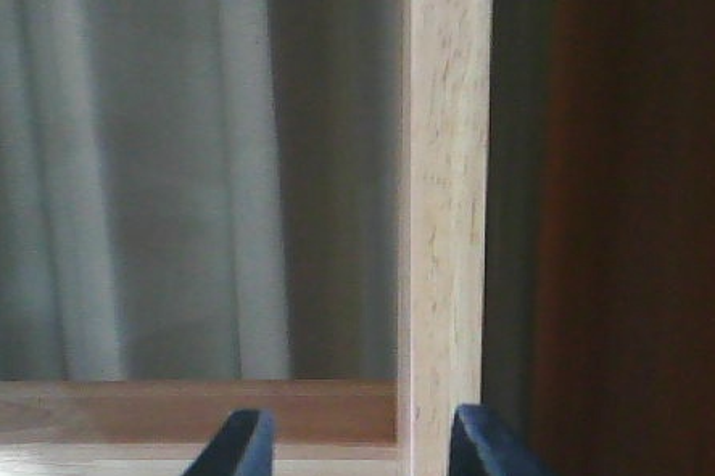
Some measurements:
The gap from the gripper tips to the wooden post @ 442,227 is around 2.1 inches.
